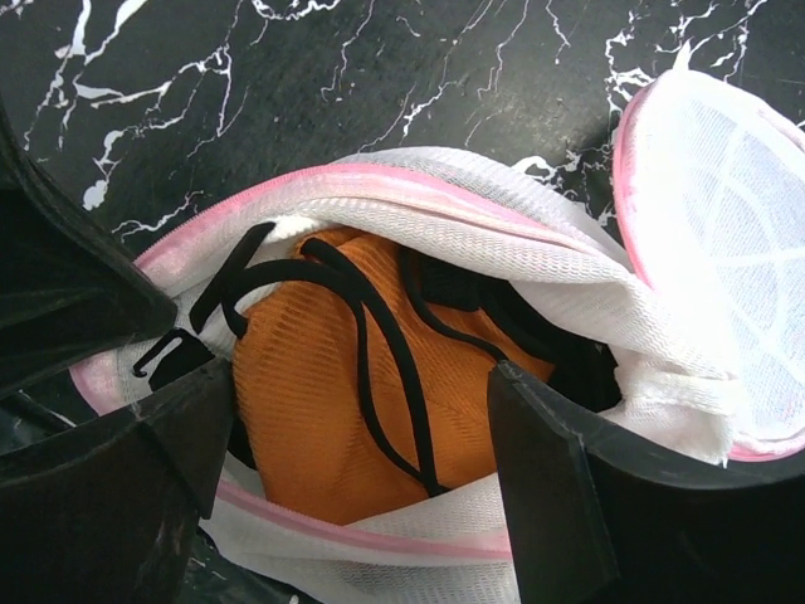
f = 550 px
Question: Would you need to slide right to line up with the laundry bag located at x=432, y=198?
1. Yes
2. No
Answer: 1.

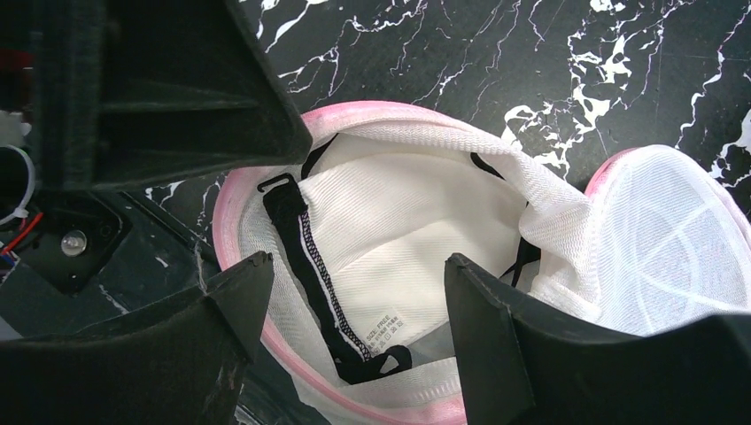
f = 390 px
Question: Would you need to slide right to line up with the laundry bag located at x=410, y=190?
1. Yes
2. No
Answer: 1.

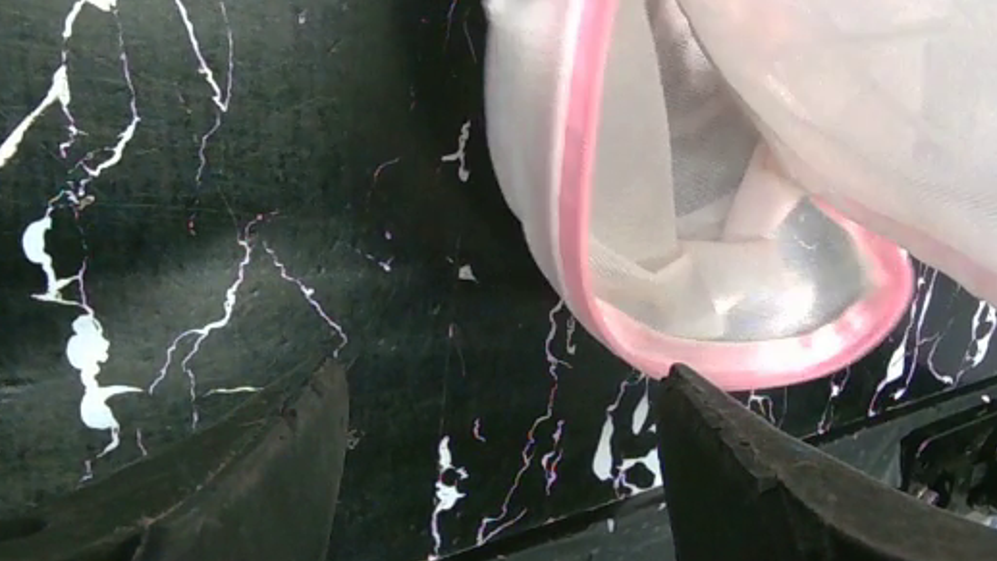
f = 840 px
Question: Would you need to slide right to line up with the laundry bag located at x=876, y=33?
1. No
2. Yes
Answer: 2.

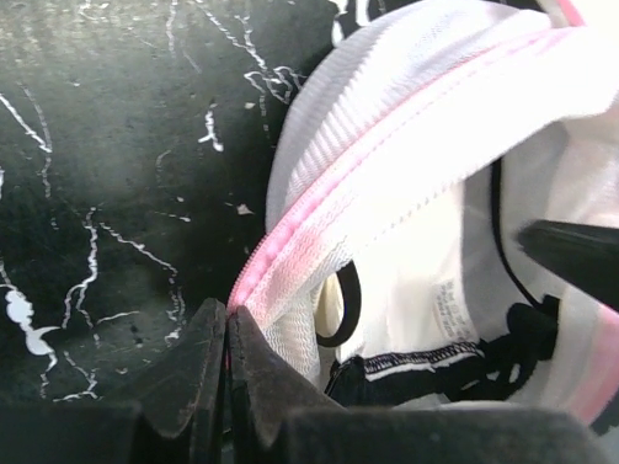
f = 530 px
Question: Would you need to slide right to line up with the bag located at x=491, y=116?
1. No
2. Yes
Answer: 2.

